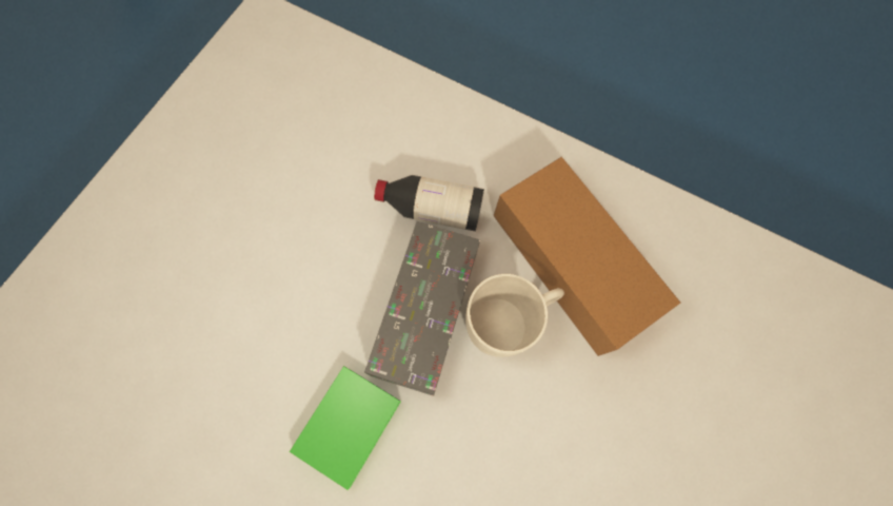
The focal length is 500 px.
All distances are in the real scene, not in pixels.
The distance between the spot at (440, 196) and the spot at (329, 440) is 34 centimetres.
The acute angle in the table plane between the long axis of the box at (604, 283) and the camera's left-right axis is 56°.
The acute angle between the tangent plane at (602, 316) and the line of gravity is 90°.
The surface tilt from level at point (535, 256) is 90°.
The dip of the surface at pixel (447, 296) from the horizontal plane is 0°.
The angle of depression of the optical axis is 72°.
